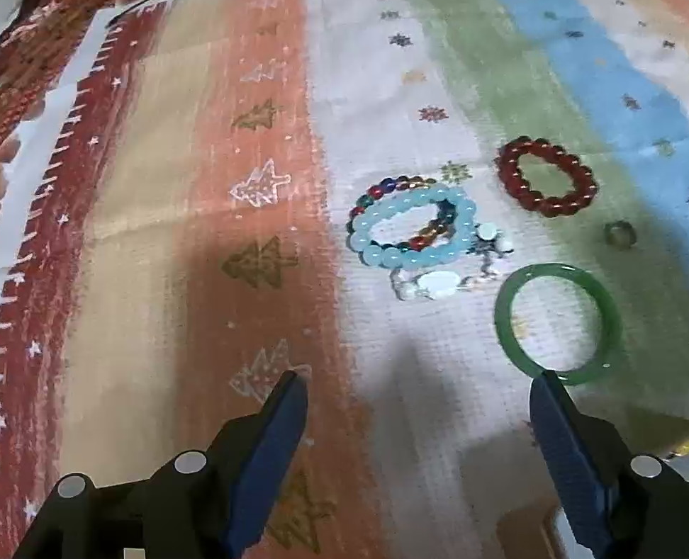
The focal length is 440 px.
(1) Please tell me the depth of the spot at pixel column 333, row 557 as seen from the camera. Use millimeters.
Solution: 165 millimetres
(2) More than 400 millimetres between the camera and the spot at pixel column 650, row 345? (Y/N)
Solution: N
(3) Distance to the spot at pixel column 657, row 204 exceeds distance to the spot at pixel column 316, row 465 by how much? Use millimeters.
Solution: 63 millimetres
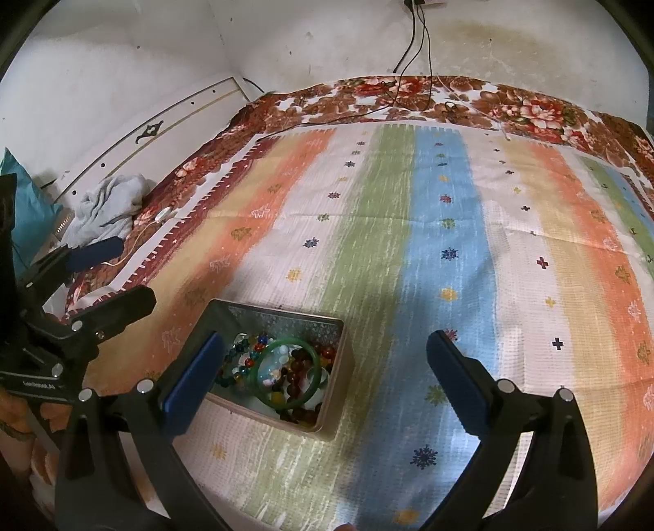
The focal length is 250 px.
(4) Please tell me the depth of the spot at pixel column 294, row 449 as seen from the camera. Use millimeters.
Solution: 179 millimetres
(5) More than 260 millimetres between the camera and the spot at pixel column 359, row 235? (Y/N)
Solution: Y
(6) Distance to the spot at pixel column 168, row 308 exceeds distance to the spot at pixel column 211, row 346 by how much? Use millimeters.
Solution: 233 millimetres
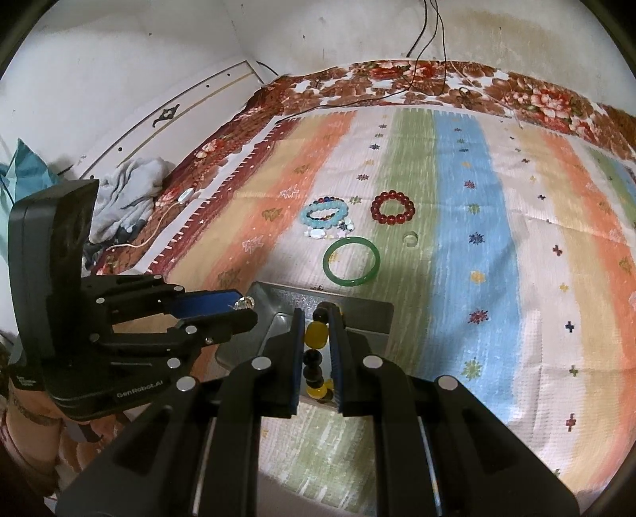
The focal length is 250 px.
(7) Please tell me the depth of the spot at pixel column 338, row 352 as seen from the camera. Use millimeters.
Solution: 85 millimetres
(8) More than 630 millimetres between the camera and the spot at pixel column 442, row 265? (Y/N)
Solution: N
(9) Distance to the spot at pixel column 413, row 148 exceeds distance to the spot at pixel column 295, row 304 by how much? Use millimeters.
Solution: 191 millimetres
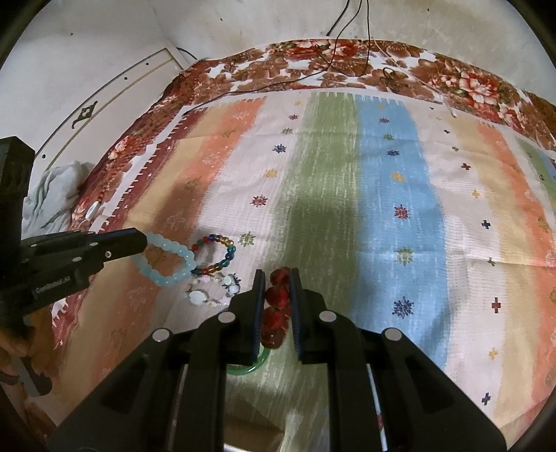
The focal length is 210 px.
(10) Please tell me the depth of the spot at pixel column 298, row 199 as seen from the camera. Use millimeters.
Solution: 282 millimetres
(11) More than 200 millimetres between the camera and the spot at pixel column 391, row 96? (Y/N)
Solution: Y
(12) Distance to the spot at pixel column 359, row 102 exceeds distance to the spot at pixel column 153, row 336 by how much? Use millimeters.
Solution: 338 millimetres
